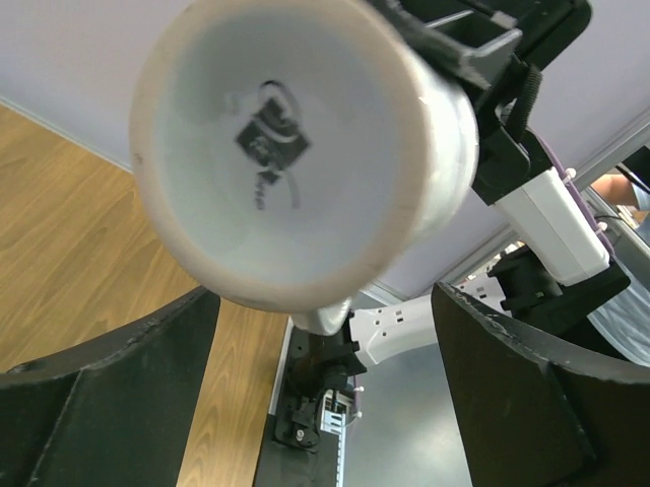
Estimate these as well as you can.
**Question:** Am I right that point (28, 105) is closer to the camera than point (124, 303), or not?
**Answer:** no

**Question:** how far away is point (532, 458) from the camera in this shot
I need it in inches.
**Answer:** approx. 3.1 inches

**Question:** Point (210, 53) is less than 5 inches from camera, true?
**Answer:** yes

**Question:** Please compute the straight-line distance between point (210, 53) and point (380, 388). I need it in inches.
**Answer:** approx. 27.1 inches

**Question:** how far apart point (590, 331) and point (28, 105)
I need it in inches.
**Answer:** approx. 59.3 inches

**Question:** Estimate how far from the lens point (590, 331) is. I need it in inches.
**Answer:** approx. 47.4 inches

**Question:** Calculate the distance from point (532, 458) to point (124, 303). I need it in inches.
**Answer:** approx. 21.7 inches

